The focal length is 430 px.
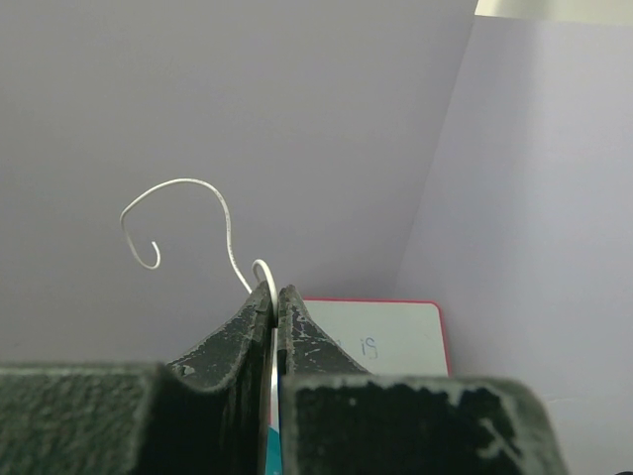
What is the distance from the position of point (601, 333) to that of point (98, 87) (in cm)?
92.3

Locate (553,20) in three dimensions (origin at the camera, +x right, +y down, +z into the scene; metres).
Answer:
(0.430, -0.395, 0.793)

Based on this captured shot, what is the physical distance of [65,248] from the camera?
0.667 metres

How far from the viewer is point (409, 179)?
103.7 cm

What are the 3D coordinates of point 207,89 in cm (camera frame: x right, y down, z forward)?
(-17.5, -23.6, 67.7)

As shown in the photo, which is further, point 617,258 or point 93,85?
point 617,258

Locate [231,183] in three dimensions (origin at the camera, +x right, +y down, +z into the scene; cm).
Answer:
(-15.7, -9.8, 78.2)

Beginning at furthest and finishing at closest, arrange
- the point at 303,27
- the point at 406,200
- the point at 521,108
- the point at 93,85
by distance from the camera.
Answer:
the point at 406,200 > the point at 521,108 > the point at 303,27 > the point at 93,85

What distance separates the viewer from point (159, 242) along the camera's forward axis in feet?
2.471

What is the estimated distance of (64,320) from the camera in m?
0.715

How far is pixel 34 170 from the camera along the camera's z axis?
0.592 m

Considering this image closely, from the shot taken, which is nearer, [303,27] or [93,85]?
[93,85]

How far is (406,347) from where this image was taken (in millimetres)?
993

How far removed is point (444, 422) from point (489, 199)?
97.3cm

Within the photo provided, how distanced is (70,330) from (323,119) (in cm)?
60.1

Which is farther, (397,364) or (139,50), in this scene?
(397,364)

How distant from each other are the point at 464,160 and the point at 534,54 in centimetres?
24.2

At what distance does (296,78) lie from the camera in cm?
75.7

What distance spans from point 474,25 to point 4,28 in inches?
33.52

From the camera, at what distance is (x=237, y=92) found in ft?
2.322

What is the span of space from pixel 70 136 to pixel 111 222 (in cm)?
15.2

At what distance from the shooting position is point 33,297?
67.0 centimetres

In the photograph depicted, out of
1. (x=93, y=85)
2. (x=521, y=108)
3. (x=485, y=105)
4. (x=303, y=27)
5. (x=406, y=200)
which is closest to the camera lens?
(x=93, y=85)
